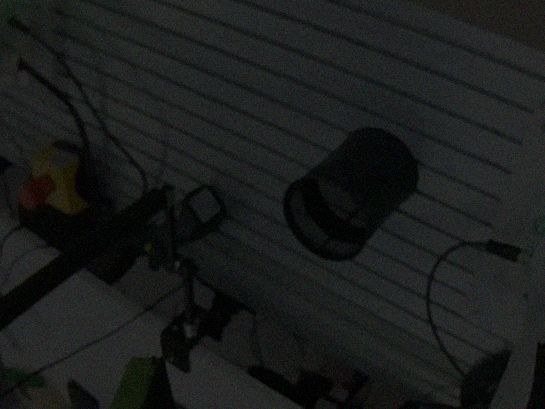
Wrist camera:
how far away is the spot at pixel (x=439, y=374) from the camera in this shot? It's about 69.2 centimeters away.
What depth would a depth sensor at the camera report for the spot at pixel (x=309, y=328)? That's 78.2 centimeters.
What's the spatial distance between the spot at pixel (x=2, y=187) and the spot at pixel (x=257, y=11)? I'd say 224.6 centimeters.
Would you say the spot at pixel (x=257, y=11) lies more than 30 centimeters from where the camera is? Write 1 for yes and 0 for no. 1
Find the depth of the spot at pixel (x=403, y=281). 65.4 centimeters, roughly.
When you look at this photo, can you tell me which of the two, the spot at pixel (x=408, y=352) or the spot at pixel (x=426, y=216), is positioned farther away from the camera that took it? The spot at pixel (x=408, y=352) sits farther back.
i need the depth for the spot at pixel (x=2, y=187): Depth: 254.0 centimeters.
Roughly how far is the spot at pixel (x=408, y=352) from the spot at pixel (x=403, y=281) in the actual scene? Looks like 10.1 centimeters.
